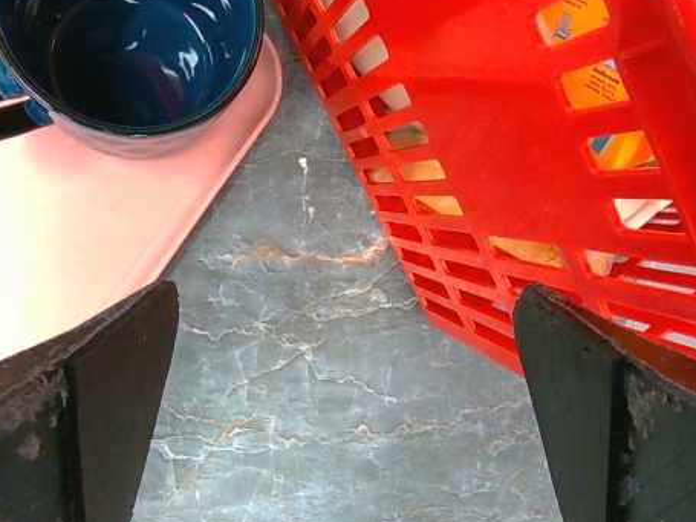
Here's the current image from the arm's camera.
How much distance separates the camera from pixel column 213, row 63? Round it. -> 27 centimeters
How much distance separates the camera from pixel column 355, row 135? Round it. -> 27 centimeters
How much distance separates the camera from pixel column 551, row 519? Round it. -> 37 centimeters
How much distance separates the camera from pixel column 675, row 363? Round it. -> 9 centimeters
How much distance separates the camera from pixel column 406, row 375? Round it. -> 33 centimeters
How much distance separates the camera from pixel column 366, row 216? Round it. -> 32 centimeters
